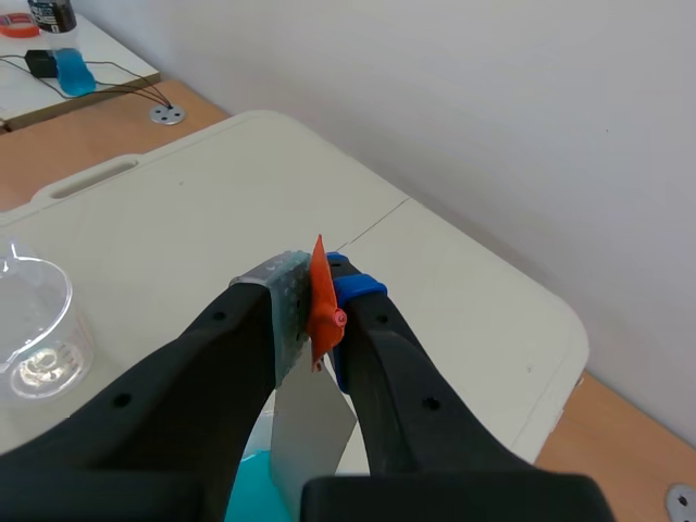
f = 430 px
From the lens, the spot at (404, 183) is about 0.73 m away.
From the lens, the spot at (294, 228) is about 0.49 m away.
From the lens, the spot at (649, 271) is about 0.54 m away.
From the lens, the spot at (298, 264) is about 0.12 m away.
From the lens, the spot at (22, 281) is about 0.33 m away.
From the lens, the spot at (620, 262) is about 0.56 m away.
